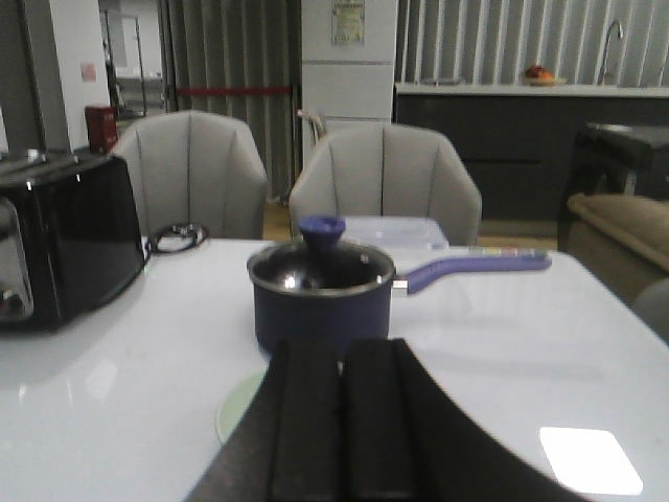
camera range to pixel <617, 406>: 509mm
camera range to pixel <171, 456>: 433mm
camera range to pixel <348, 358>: 109mm
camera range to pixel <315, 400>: 92mm
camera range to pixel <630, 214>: 1511mm
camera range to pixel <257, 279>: 551mm
